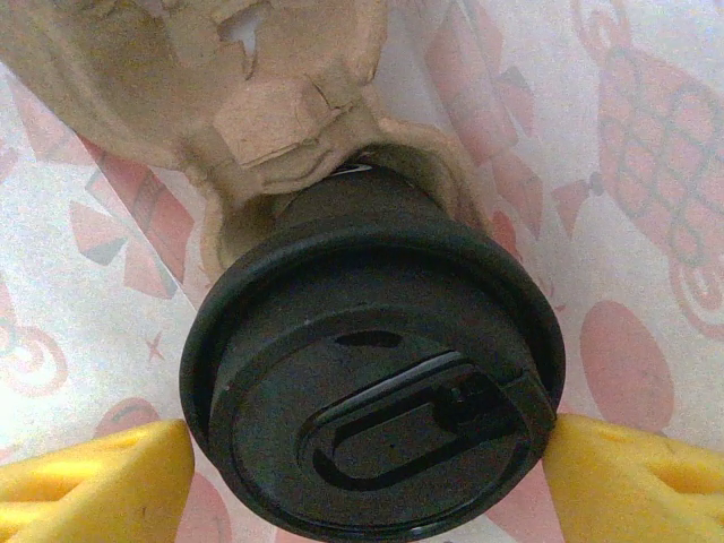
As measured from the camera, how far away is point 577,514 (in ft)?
0.266

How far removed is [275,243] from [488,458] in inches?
2.54

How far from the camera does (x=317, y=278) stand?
0.082 metres

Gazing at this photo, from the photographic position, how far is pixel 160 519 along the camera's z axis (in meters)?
0.081

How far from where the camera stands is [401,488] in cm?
10.0

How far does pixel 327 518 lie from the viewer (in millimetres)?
103

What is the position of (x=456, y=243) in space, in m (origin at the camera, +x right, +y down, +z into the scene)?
(0.018, -0.005, 0.085)

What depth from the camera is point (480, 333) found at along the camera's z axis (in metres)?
0.080

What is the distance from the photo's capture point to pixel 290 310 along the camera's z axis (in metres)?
0.079

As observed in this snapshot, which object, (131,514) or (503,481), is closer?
(131,514)

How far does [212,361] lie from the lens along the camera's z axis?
9.2 cm

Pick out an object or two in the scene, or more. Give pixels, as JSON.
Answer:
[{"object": "takeout coffee cup", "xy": [373, 420]}, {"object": "brown moulded-pulp cup carrier", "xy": [260, 112]}]

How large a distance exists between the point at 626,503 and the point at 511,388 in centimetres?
2.5

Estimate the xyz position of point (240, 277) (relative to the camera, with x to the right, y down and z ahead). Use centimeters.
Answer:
(-2.4, 0.1, 8.5)

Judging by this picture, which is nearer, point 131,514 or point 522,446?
point 131,514

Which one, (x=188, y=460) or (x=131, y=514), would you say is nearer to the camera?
(x=131, y=514)

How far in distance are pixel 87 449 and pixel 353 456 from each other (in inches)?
1.95

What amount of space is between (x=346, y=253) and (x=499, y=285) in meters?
0.032
